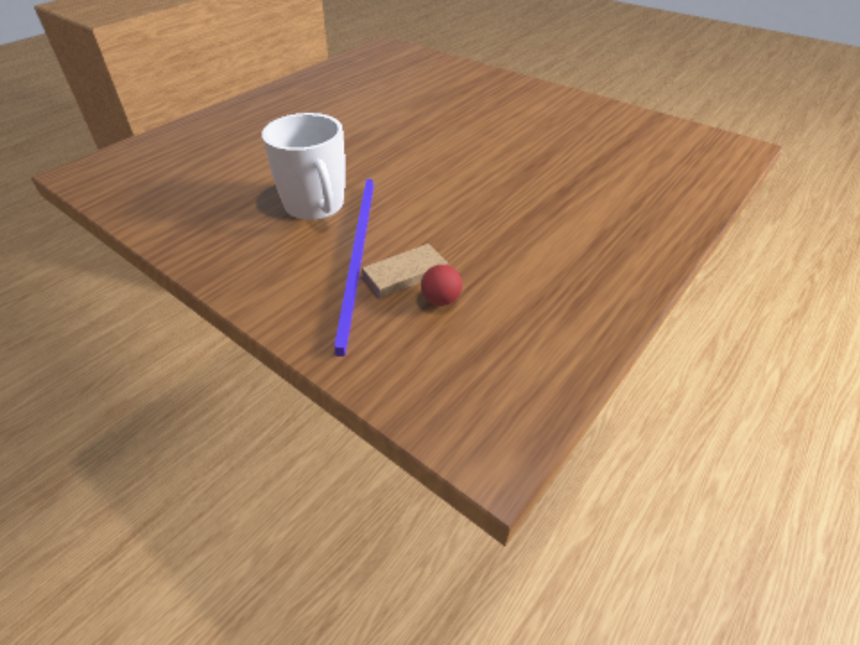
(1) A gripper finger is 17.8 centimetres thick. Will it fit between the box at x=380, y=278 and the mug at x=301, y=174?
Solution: No.
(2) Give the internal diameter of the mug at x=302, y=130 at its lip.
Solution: Around 7.8 centimetres.
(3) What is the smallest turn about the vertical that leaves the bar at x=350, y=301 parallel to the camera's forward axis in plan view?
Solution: Around 0°.
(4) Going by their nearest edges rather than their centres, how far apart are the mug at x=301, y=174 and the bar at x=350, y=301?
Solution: Around 2.3 centimetres.
